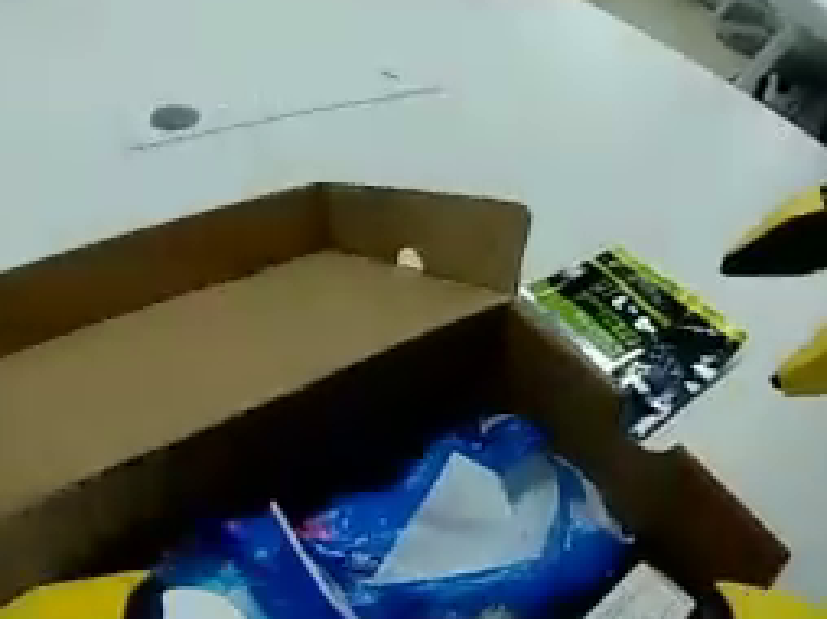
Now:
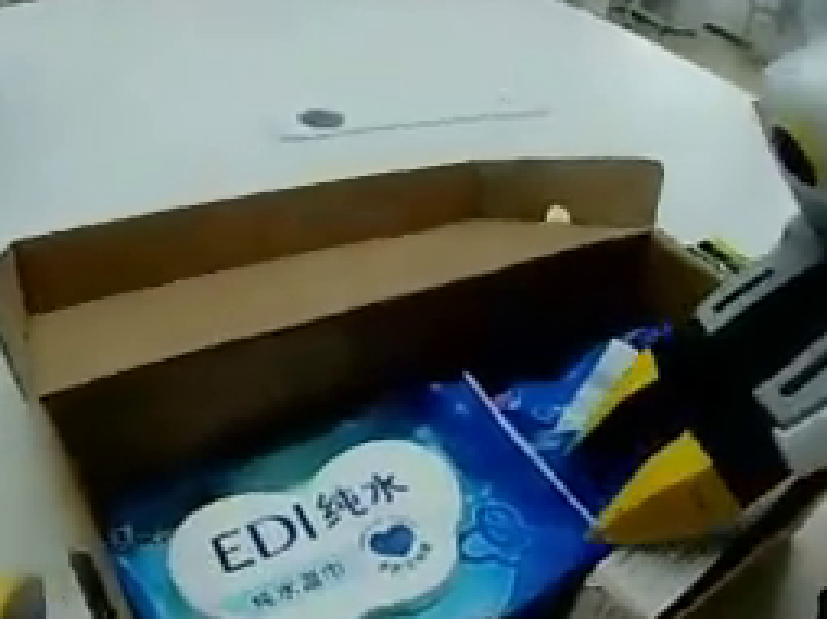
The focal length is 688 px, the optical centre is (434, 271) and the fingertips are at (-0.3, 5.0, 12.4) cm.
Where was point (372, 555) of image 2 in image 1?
out of view
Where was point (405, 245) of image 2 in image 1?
[238, 295]
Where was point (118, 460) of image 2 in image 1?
out of view
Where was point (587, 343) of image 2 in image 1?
[438, 433]
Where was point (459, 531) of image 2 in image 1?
out of view
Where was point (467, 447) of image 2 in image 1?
[275, 597]
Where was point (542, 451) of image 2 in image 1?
[357, 606]
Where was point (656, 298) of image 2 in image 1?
[516, 375]
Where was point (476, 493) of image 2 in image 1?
out of view
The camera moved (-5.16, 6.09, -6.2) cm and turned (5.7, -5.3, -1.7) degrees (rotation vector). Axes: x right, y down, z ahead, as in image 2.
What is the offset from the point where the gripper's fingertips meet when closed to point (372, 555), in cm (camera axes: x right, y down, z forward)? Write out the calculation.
Match in image 1: out of view, so can't triangulate
Depth by eye ≈ 21.8 cm
Right of the camera ≈ -2.1 cm
Down from the camera ≈ 9.6 cm
From the fingertips = (right, down, depth) − fingertips = (-2.1, 9.6, 21.8) − (-0.3, 5.0, 12.4) = (-1.8, 4.6, 9.4) cm
Between the fingers? no
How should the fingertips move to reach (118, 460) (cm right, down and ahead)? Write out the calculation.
Match in image 1: out of view, so can't triangulate
Depth by eye ≈ 21.7 cm
Right of the camera ≈ -11.1 cm
Down from the camera ≈ 6.6 cm
From the fingertips = (right, down, depth) − fingertips = (-11.1, 6.6, 21.7) − (-0.3, 5.0, 12.4) = (-10.8, 1.6, 9.3) cm
Between the fingers? no
